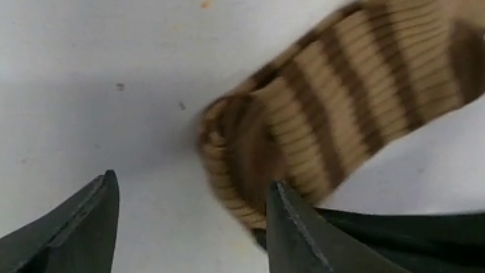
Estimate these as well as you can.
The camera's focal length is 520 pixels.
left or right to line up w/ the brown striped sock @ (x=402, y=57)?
Right for the brown striped sock @ (x=402, y=57).
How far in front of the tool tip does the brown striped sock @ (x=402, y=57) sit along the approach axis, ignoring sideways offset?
About 9 cm along the axis.
